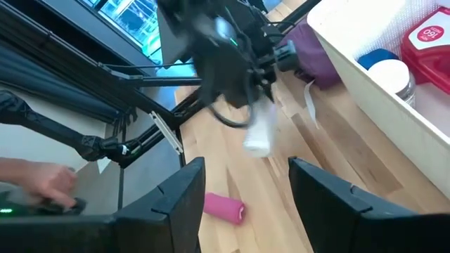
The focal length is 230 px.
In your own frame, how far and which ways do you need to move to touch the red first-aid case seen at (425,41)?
right by 28.6 cm, up by 5.9 cm, forward by 26.8 cm

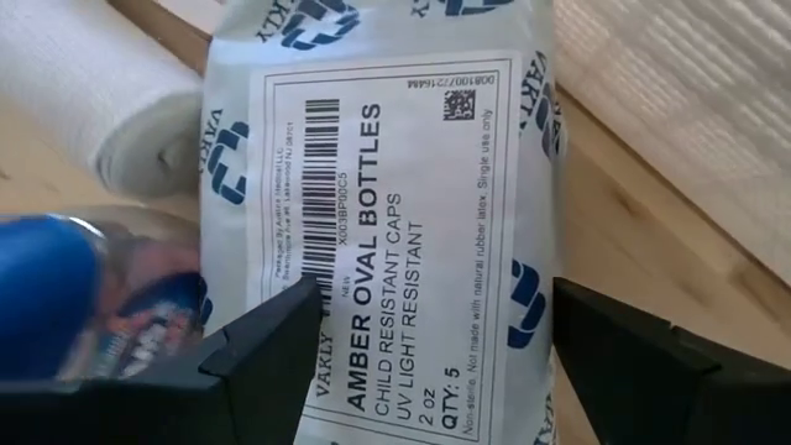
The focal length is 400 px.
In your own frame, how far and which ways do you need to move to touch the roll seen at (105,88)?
left by 10.3 cm, up by 5.3 cm, forward by 3.5 cm

